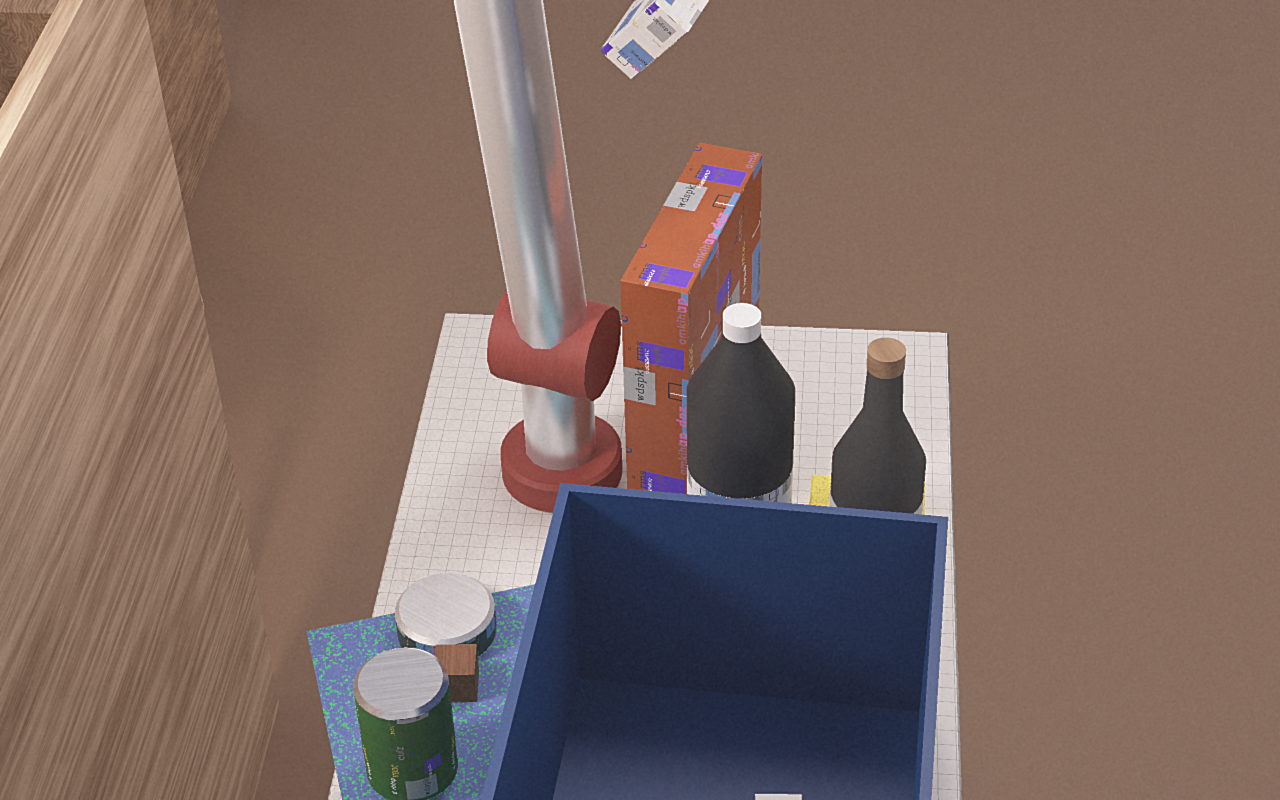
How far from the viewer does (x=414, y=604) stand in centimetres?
188.1

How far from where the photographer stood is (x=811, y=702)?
6.012 feet

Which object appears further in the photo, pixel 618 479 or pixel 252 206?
pixel 252 206

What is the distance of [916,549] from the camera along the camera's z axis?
170.1 centimetres

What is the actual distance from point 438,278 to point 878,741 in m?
1.650

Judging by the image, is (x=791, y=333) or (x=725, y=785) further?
(x=791, y=333)

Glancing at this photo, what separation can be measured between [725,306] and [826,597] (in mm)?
308

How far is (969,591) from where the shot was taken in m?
2.799

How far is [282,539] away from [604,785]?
1213 millimetres

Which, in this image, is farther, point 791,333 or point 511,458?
point 791,333

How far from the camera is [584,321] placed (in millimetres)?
1903

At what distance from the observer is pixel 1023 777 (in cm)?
257.4

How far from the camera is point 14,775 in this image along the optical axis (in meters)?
1.783

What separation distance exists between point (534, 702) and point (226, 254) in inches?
73.56

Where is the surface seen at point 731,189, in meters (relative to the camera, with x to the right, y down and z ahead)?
(0.079, -0.181, 1.905)

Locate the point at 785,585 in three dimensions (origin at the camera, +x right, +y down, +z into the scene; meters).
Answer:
(0.115, 0.147, 1.748)

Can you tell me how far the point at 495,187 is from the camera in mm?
1772
